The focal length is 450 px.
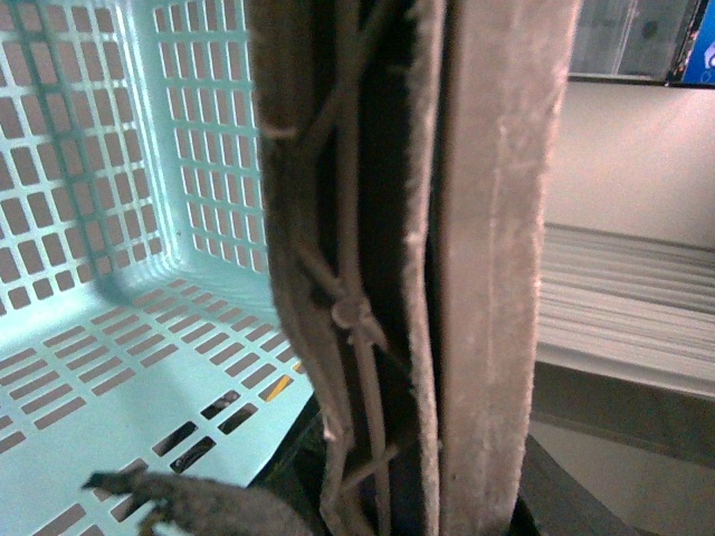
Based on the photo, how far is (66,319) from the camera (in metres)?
0.310

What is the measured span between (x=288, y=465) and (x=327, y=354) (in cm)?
1.9

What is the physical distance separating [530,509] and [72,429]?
25.4 cm

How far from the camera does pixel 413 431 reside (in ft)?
0.239

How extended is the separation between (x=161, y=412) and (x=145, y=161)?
183 mm

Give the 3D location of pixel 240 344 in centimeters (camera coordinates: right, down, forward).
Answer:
(-7.7, 4.7, 29.4)

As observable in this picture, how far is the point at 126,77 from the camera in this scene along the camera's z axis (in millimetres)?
296

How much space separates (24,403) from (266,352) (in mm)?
139

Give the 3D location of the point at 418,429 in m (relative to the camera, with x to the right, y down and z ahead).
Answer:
(0.010, 0.025, 0.072)

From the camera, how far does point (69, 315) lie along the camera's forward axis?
312 mm

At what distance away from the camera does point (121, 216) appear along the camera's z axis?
1.064ft

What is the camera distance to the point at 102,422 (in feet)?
0.799

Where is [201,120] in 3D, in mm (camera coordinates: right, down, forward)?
(-108, -107, 308)

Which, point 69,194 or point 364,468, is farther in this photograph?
point 69,194

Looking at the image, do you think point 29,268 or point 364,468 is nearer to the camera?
point 364,468

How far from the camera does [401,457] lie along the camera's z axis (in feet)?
0.243

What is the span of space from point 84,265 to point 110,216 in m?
0.039

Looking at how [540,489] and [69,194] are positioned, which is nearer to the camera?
[540,489]

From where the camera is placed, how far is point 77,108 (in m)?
0.282

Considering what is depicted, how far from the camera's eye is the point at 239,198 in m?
0.322

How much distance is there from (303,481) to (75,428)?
0.227 m

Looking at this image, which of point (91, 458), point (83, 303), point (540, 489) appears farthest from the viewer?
point (83, 303)

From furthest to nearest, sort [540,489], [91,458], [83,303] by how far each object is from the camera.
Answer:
1. [83,303]
2. [91,458]
3. [540,489]
